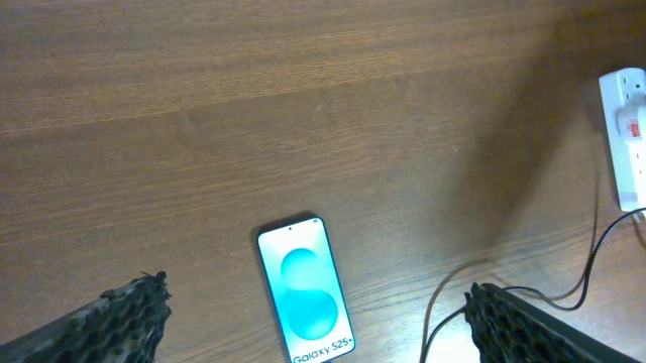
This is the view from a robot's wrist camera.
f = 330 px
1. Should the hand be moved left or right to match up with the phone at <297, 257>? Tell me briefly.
Should be left.
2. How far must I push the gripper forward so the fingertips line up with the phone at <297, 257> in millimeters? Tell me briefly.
About 209 millimeters along the axis.
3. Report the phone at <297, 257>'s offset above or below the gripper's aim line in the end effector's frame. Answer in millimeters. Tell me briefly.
You'd move 155 millimeters down.
